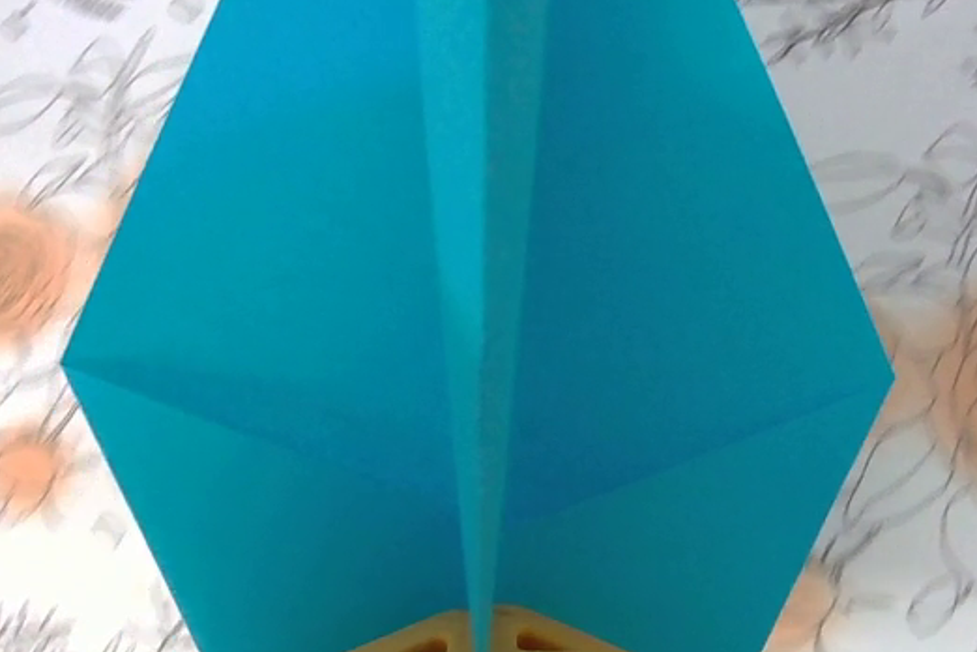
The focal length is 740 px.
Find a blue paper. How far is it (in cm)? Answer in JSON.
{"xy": [564, 207], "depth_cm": 7.9}
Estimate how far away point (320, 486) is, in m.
0.079
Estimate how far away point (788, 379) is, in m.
0.083
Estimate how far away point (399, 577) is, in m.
0.083
